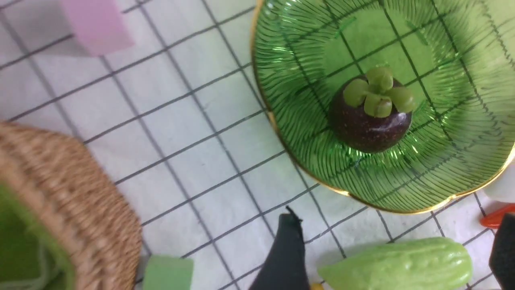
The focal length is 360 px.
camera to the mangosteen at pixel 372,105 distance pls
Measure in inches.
Roughly 10.7 in
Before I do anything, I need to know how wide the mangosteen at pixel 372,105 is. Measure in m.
Roughly 0.064 m
